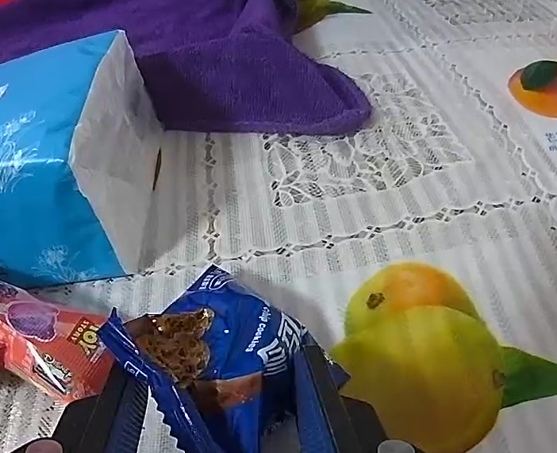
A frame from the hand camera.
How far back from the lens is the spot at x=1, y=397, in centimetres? The camera is separated from the spot at x=1, y=397 by 14 centimetres.
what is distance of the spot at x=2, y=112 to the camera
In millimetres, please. The spot at x=2, y=112 appears at a camera distance of 145 millimetres.
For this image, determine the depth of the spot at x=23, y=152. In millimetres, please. The distance between the lens and the spot at x=23, y=152 is 131 millimetres.
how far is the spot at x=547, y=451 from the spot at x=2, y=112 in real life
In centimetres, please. The 3D distance between the spot at x=2, y=112 and the spot at x=547, y=451 comes to 19 centimetres.
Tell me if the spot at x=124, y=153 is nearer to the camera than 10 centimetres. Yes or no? No.
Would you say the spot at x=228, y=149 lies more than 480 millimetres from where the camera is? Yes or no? No.
